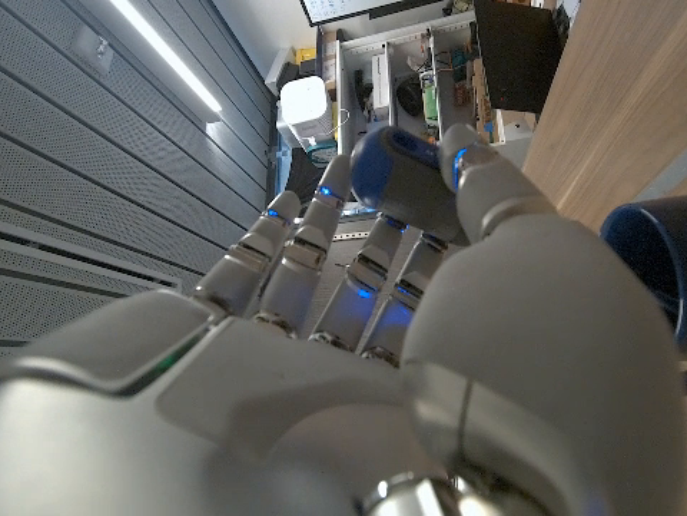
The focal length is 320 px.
[request] Please identify which of the spot at pixel [461, 78] and the spot at pixel [59, 204] is nearest the camera.
[reply] spot at pixel [59, 204]
[request] Depth-wise, the spot at pixel [133, 275] or the spot at pixel [19, 75]: which comes first?
[reply] spot at pixel [19, 75]
[request] how far away is the spot at pixel [59, 232] from the camera in this shot
Measure in feet. Digits only.
[reply] 4.2
